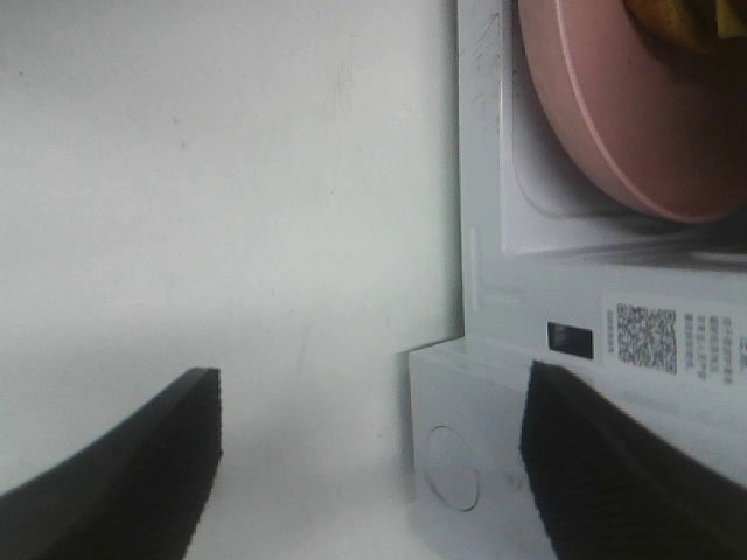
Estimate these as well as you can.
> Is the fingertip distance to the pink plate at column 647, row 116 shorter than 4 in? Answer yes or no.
No
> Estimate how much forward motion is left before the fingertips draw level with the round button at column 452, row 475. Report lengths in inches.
4.0 in
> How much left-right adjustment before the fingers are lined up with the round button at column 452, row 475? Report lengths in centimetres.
Right: 3.6 cm
